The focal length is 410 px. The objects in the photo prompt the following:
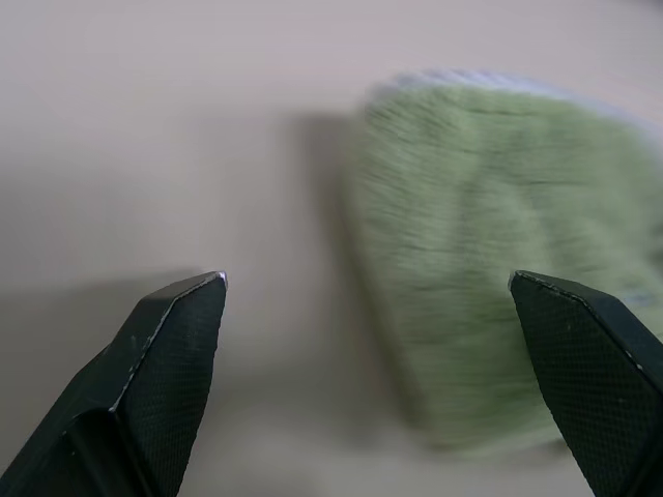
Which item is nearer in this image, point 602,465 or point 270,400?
point 602,465

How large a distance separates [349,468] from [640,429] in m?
0.062

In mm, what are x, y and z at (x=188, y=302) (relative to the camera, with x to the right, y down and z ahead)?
(-28, 10, 79)

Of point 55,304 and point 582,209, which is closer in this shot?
point 55,304

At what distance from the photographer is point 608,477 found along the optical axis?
0.213ft

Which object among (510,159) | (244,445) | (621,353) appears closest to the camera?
(621,353)

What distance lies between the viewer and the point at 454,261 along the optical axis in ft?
0.359

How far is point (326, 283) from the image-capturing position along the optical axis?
117mm

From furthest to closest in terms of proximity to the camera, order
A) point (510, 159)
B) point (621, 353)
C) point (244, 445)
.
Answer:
point (510, 159) → point (244, 445) → point (621, 353)

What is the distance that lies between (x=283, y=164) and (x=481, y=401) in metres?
0.090

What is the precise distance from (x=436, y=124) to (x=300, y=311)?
6.6 cm

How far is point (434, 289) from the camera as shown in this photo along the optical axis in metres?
0.111

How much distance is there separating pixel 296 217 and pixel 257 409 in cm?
5.7

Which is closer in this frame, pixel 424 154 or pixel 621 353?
pixel 621 353

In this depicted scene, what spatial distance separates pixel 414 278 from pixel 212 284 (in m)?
0.054

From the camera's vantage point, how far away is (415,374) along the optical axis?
0.342ft

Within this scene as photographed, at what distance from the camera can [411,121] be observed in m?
0.118

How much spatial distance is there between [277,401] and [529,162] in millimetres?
103

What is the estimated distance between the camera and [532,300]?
9.2 centimetres

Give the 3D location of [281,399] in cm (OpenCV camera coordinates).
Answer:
(-1.2, 3.6, 9.9)

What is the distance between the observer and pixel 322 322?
0.112 meters

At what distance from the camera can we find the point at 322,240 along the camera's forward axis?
122 millimetres

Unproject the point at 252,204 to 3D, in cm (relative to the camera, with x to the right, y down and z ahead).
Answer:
(-2.5, -1.4, 12.7)
